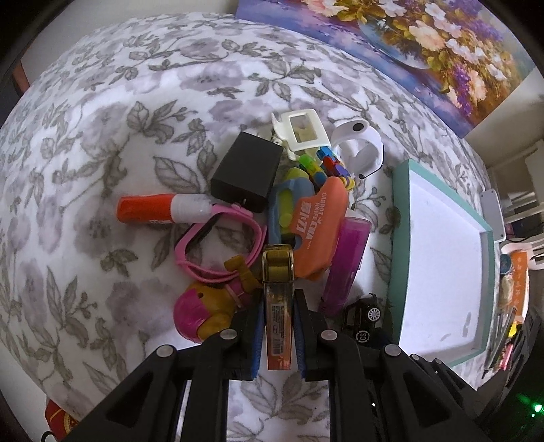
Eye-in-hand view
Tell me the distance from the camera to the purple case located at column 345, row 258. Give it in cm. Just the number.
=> 13.1
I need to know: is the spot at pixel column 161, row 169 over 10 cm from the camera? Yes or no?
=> yes
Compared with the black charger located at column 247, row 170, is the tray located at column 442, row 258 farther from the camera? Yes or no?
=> yes
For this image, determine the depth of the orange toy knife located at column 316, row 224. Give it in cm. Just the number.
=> 12.4
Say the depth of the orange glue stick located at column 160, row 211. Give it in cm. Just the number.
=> 11.7
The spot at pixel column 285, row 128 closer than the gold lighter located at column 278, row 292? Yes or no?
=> no
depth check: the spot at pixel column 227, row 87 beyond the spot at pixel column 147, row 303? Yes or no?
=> yes
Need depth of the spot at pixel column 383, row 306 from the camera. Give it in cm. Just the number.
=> 17.5
